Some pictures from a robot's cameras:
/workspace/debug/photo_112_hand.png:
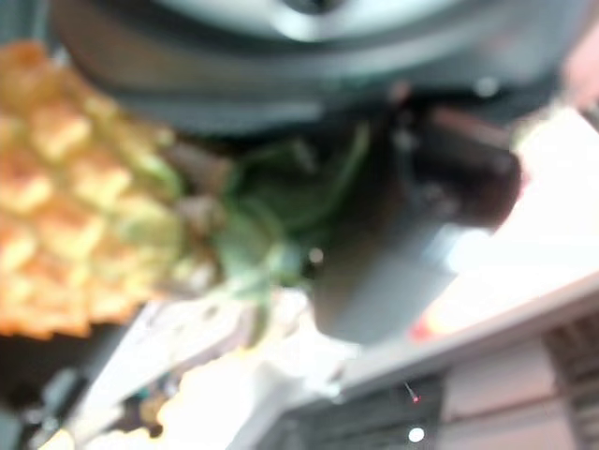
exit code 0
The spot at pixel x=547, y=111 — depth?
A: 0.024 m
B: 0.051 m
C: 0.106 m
B: 0.051 m

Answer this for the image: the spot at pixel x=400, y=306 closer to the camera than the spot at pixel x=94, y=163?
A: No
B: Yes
B: Yes

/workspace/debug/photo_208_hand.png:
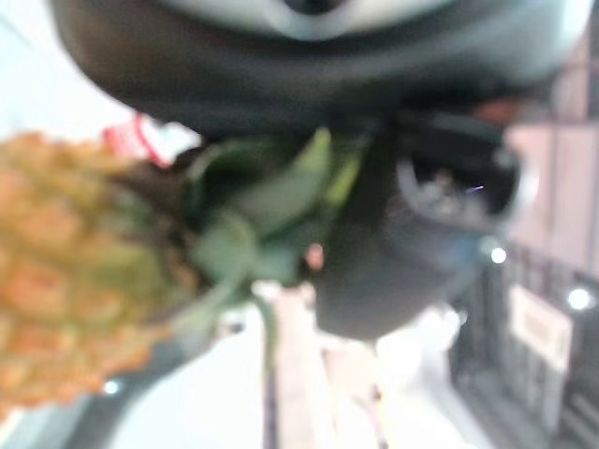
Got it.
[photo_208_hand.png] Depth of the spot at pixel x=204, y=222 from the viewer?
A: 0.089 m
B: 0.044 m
A: 0.089 m

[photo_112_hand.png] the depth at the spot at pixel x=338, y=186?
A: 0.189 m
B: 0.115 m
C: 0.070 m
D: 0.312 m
C: 0.070 m

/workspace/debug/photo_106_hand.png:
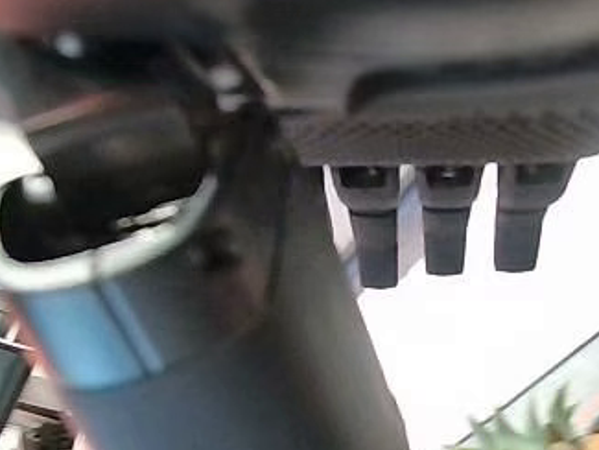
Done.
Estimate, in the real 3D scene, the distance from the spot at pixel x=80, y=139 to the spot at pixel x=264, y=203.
0.017 m.

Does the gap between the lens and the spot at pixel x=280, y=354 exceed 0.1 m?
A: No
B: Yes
A: No

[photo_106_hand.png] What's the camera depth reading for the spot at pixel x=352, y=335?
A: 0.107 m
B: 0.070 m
B: 0.070 m

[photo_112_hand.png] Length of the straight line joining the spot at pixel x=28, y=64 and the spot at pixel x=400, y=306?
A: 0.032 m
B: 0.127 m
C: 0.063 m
B: 0.127 m

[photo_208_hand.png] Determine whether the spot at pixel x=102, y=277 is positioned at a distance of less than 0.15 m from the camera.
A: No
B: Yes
B: Yes

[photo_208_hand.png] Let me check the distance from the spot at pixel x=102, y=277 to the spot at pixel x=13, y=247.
0.024 m.

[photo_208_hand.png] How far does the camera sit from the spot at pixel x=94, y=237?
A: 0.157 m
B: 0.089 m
B: 0.089 m

